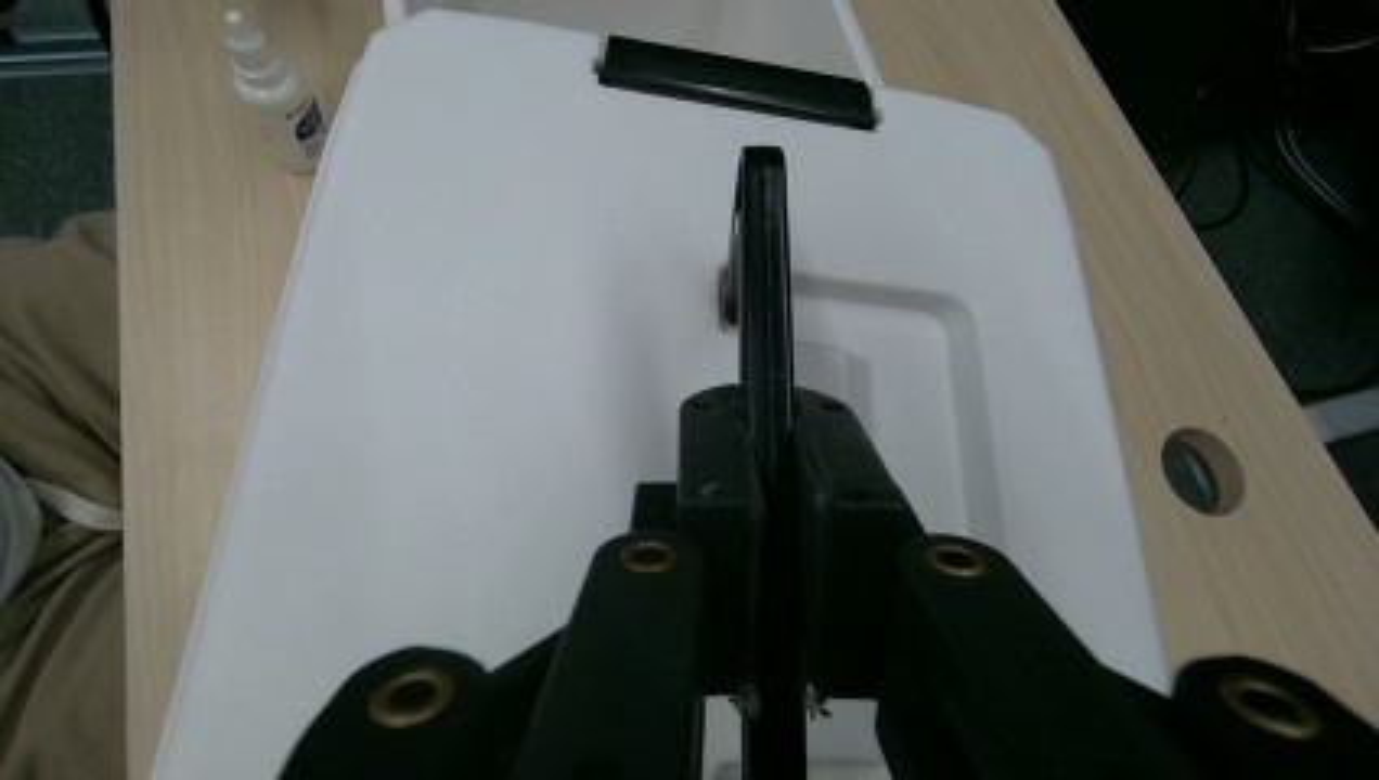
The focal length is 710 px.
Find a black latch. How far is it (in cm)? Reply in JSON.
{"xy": [736, 82], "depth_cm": 16.4}
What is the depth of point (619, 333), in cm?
12.4
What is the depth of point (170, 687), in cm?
28.0
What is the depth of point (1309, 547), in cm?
37.4
